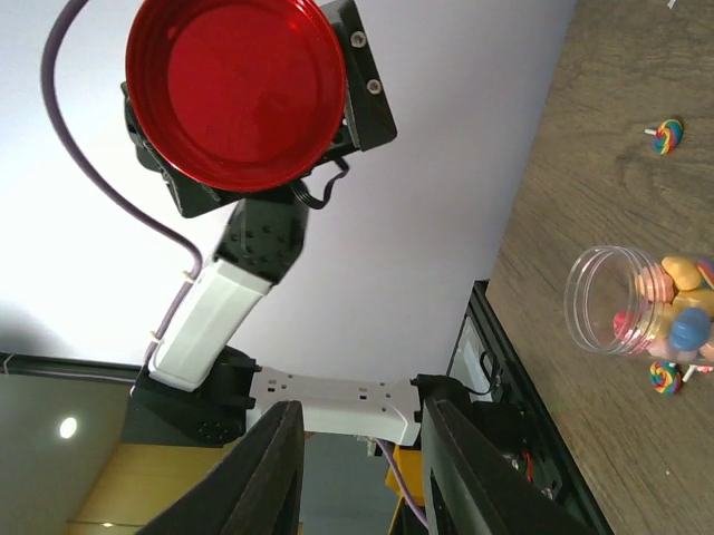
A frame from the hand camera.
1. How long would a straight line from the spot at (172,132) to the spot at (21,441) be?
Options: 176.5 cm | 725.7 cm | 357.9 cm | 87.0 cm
357.9 cm
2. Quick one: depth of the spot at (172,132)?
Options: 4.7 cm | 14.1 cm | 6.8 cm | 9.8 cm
14.1 cm
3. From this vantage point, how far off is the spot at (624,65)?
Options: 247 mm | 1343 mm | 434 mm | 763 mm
434 mm
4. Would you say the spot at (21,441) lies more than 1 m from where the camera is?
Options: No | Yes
Yes
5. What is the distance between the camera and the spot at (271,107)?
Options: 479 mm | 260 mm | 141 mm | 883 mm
141 mm
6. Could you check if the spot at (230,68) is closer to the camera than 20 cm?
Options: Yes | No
Yes
